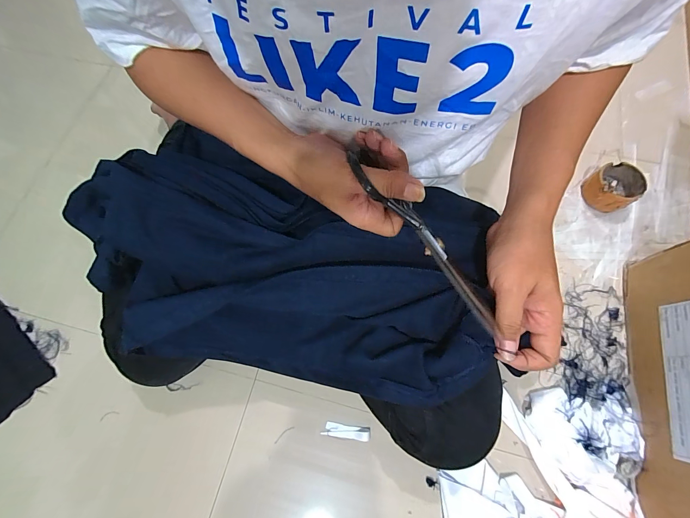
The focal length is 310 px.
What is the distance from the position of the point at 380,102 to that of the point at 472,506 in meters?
0.548

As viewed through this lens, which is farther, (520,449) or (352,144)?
(520,449)

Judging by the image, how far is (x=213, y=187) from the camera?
358 mm

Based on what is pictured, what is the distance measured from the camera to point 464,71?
0.748 ft

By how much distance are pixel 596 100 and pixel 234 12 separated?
1.143 feet

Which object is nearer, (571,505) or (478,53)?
(478,53)

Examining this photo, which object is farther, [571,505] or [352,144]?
[571,505]

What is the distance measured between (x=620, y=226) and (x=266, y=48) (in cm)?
68.1

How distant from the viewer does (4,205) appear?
62.9 centimetres

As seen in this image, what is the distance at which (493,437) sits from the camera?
1.213 ft

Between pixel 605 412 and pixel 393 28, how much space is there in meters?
0.598

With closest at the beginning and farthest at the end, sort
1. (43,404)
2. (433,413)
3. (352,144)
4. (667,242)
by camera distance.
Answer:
(352,144) → (433,413) → (43,404) → (667,242)

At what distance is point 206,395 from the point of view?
0.502 m

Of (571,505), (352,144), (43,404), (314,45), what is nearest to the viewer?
(314,45)

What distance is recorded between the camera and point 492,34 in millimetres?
203

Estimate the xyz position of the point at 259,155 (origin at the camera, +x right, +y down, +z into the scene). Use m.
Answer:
(-0.084, -0.101, 0.299)

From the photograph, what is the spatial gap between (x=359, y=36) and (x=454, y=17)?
0.212ft

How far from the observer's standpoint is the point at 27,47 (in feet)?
2.978

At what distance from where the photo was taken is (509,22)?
19.7 centimetres

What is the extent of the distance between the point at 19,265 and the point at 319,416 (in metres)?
0.661

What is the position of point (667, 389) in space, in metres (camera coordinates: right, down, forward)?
(0.458, 0.185, 0.434)

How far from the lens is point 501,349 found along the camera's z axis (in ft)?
0.941

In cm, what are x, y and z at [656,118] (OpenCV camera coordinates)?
(67.7, -30.6, 66.5)
